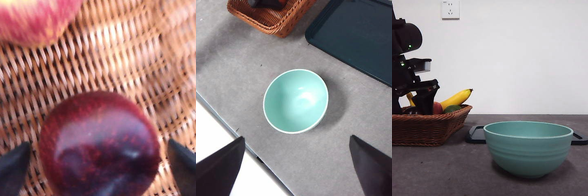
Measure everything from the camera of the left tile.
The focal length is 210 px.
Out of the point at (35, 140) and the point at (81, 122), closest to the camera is the point at (81, 122).
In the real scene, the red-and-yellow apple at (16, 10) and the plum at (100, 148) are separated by 7 cm, point to point.
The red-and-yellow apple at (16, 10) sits 9 cm from the camera.
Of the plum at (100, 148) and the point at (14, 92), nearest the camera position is the plum at (100, 148).
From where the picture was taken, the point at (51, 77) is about 15 cm away.
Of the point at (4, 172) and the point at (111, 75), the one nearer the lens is the point at (4, 172).
